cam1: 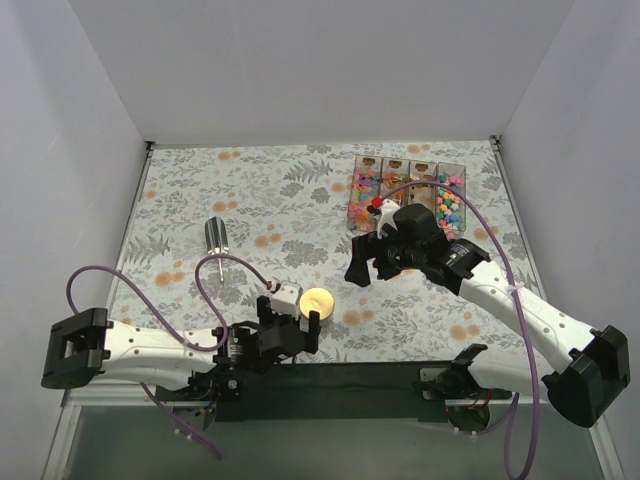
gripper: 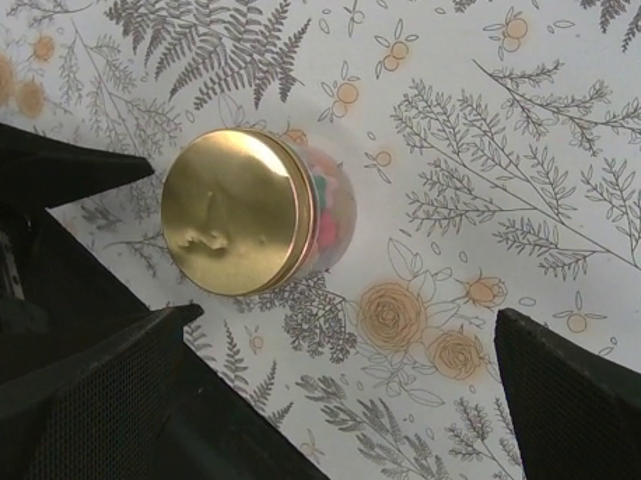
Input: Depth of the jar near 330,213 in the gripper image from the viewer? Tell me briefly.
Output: Close to 0.280 m.
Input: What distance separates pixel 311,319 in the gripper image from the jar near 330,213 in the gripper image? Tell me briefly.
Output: About 0.081 m, straight-line.
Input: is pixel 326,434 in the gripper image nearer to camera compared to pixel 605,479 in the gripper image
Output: No
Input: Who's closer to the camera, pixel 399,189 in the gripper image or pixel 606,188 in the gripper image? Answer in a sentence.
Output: Pixel 606,188 in the gripper image is the nearer one.
